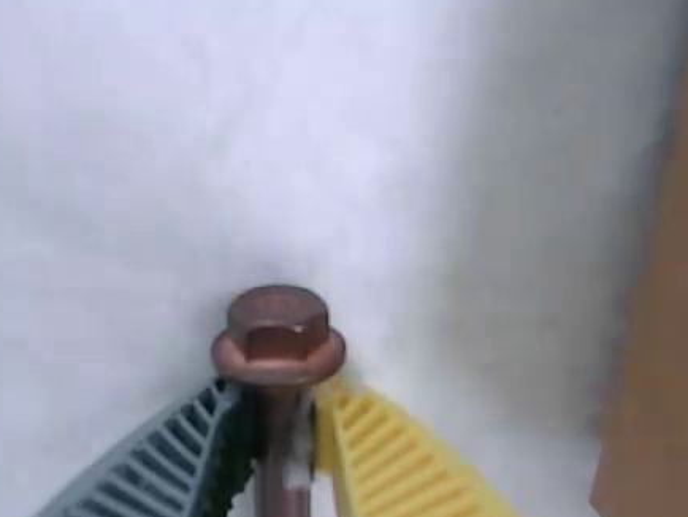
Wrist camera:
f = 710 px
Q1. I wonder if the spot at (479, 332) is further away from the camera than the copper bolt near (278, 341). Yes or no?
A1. Yes

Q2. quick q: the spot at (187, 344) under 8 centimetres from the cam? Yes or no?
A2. No

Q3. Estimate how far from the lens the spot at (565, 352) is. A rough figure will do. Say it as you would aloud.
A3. Fourteen centimetres

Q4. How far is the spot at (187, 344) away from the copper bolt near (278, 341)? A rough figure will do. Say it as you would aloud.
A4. Three centimetres

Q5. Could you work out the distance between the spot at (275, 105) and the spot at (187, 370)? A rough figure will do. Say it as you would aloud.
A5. Five centimetres

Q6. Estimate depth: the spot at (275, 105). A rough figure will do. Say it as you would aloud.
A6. Thirteen centimetres

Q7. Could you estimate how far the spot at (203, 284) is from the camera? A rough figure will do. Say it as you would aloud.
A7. Thirteen centimetres

